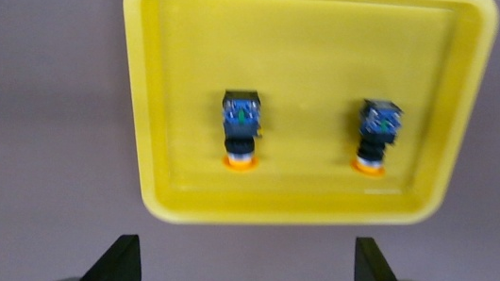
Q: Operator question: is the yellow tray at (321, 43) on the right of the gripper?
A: yes
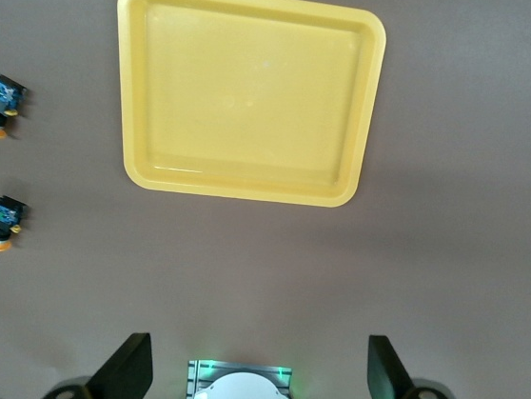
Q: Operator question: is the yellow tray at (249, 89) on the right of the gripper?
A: no
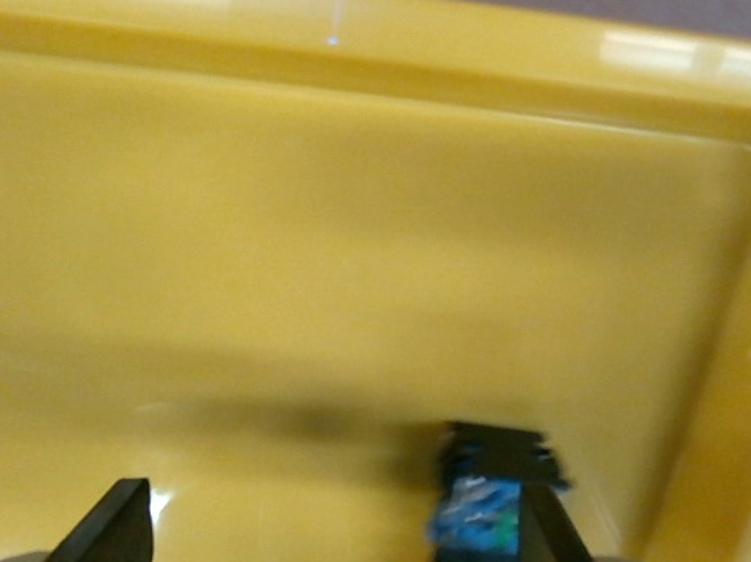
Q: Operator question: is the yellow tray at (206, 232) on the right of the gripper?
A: no
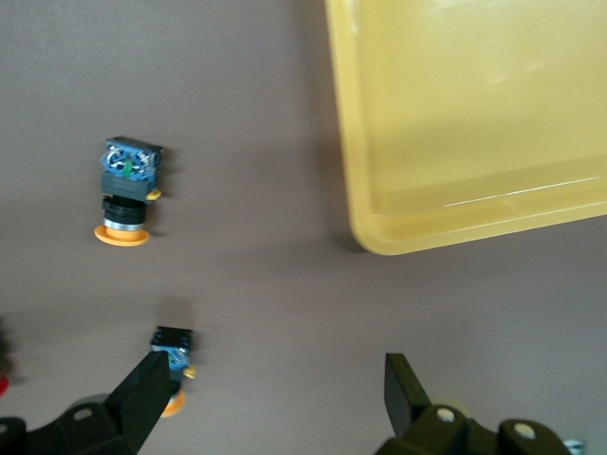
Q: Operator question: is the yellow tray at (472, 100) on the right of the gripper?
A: yes
